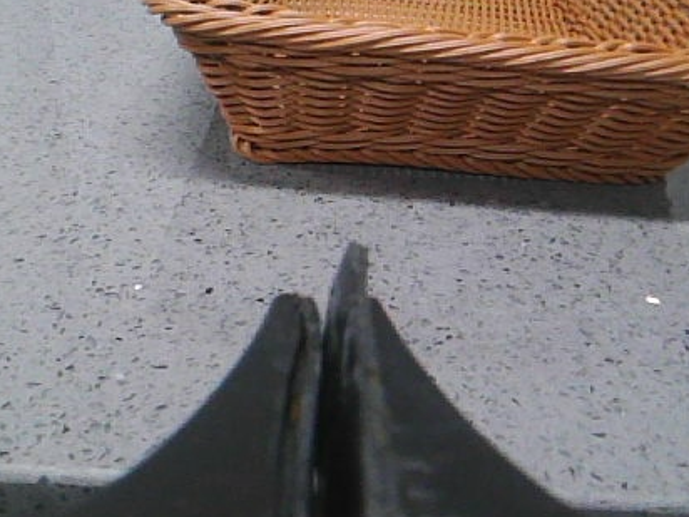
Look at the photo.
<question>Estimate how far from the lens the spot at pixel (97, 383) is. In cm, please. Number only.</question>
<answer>21.2</answer>
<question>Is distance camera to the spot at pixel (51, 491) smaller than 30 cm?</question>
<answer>yes</answer>
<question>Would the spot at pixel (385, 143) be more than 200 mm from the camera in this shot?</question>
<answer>yes</answer>
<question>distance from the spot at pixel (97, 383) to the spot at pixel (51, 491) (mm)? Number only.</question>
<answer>30</answer>
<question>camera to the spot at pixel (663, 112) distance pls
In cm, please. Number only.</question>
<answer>28.3</answer>
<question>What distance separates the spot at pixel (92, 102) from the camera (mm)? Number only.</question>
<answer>351</answer>
